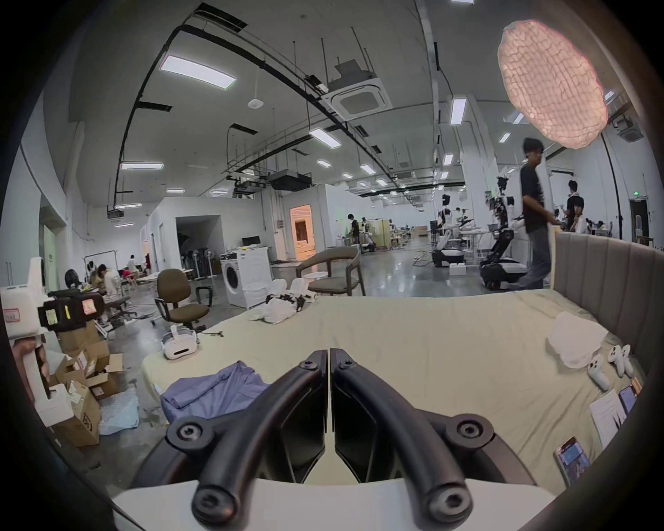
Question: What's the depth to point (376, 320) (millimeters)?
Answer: ~889 mm.

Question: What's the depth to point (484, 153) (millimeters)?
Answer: ~4109 mm.

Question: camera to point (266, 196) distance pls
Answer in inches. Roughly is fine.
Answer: ~306 in.

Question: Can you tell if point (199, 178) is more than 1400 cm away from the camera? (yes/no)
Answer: No.

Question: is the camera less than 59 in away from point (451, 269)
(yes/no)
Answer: No.

